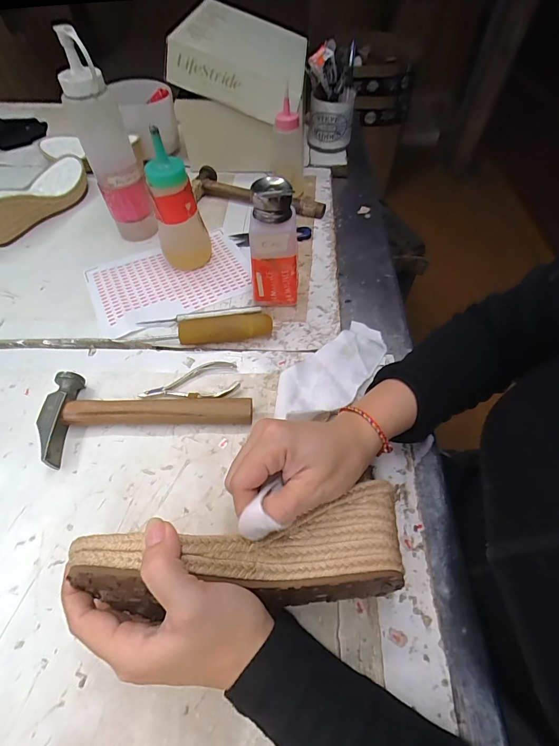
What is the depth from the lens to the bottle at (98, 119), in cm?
43.8
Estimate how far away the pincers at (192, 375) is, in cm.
37.0
